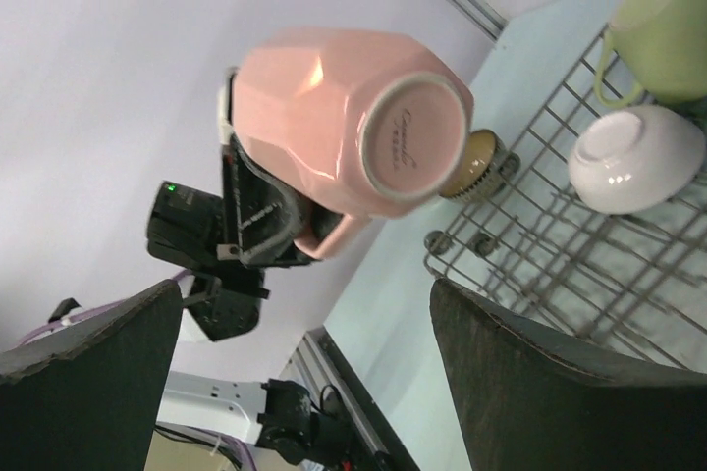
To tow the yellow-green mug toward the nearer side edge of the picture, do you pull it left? no
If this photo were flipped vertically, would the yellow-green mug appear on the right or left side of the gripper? right
